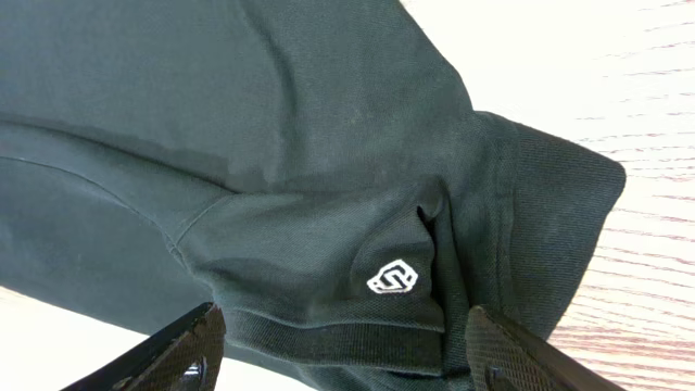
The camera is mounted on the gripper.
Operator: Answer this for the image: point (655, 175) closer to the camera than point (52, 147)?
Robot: Yes
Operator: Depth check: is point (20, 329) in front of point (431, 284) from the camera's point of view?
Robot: No
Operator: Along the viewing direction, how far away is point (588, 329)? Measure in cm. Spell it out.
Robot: Seventeen centimetres
